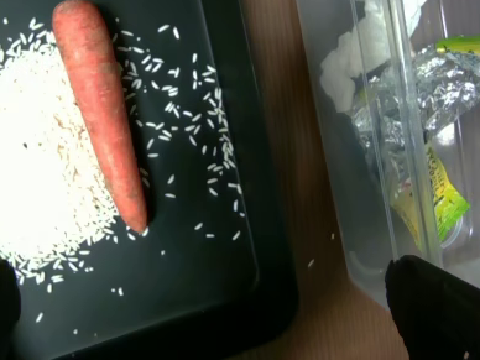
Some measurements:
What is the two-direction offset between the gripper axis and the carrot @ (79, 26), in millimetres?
To center the carrot @ (79, 26) on the tool axis, the gripper moves 64 millimetres to the left and 31 millimetres up.

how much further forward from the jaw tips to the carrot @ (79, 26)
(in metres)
The carrot @ (79, 26): 0.15 metres.

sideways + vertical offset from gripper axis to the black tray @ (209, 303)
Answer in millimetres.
Move the gripper 7 millimetres to the right and 144 millimetres down.

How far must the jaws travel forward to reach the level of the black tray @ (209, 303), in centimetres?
Close to 12 centimetres.

